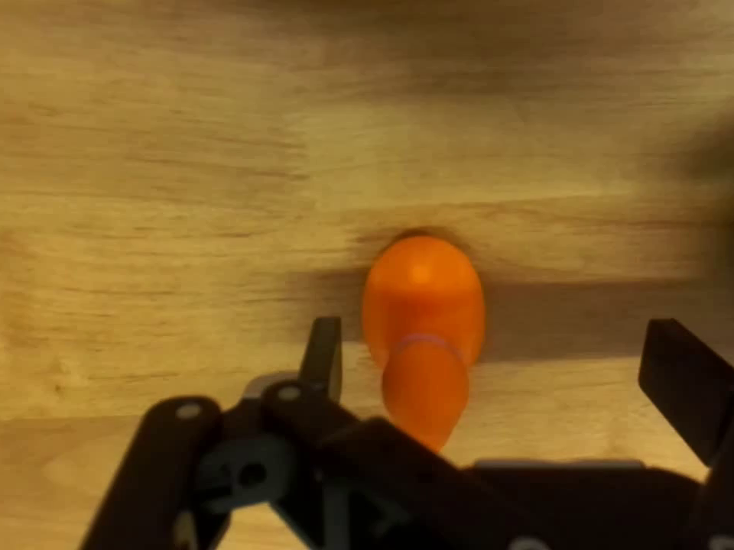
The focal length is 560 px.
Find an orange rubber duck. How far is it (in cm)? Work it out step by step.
Pixel: (423, 305)
Edge pixels: (366, 344), (482, 344)
Span in the image = 482 - 366 = 116 px
Actual span: about 3.4 cm
Distance = focal length * actual span / span in the image = 560 * 3.4 / 116 = 16.4 cm
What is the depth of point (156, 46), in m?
0.148
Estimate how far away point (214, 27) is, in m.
0.145
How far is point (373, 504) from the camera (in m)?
0.084
